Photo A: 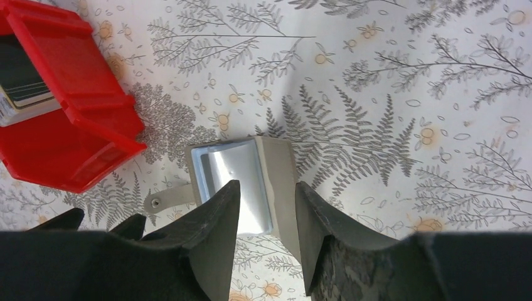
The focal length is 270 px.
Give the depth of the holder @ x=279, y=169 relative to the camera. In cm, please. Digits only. 26.3
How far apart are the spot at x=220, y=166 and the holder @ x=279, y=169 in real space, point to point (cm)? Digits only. 5.6
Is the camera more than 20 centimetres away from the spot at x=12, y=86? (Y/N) Y.
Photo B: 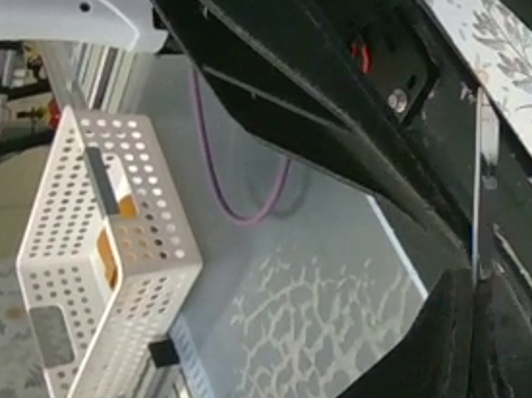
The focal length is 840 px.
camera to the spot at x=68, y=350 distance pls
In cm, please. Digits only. 104.6
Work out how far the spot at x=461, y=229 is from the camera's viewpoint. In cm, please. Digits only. 17.6
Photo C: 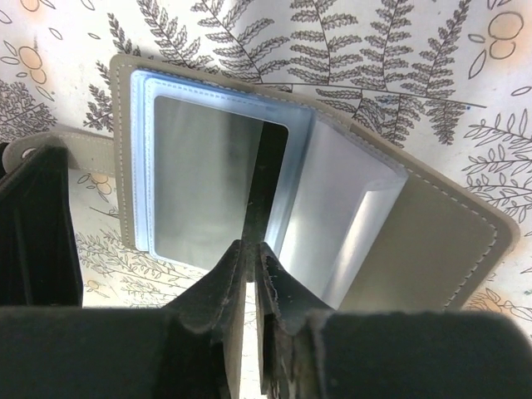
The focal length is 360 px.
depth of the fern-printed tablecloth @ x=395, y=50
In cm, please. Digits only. 12.0
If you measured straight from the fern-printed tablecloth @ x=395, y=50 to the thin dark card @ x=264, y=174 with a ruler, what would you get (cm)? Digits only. 6.5
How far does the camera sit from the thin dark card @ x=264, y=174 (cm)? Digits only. 15.0
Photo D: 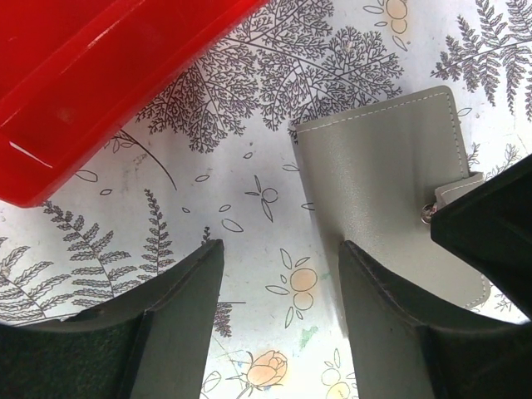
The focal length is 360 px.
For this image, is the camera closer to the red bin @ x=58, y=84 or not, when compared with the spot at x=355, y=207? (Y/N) Y.
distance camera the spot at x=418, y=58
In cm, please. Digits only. 16.6
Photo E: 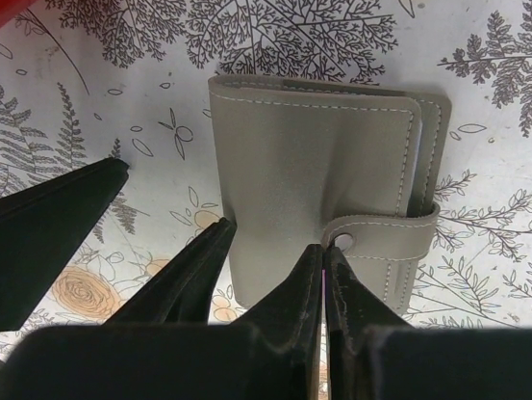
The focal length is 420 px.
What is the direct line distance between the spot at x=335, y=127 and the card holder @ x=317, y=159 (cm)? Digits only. 1.4
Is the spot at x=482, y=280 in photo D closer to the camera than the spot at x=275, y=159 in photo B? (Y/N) Y.
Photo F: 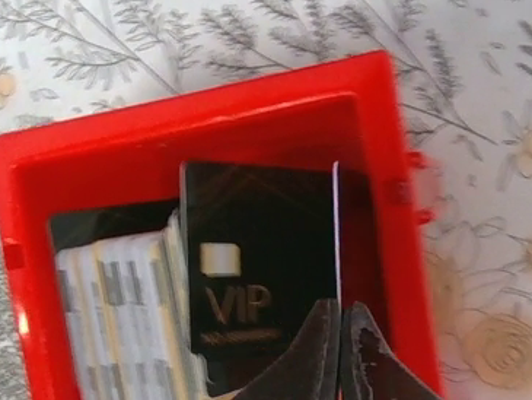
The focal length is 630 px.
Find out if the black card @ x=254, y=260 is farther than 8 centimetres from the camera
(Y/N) Y.
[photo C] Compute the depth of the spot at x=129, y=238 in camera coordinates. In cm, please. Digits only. 18.4
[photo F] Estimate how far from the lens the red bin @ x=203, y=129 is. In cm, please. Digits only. 17.0
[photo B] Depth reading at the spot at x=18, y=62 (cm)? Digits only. 148.1
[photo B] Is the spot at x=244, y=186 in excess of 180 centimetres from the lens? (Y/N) N.
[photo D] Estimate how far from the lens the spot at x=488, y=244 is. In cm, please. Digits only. 11.3
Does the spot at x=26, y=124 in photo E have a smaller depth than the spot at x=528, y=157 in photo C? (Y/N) N.
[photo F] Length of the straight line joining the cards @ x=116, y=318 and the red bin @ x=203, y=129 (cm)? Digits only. 6.1
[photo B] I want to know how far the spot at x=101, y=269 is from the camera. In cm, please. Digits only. 107.8
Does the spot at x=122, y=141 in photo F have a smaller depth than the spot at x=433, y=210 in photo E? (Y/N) N.
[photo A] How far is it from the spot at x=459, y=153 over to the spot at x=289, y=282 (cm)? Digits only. 20.5
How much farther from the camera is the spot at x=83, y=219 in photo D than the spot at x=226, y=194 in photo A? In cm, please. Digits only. 2.2
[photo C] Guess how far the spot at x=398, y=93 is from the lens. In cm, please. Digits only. 12.7
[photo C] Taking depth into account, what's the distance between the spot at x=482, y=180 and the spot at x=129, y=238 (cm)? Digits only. 16.1
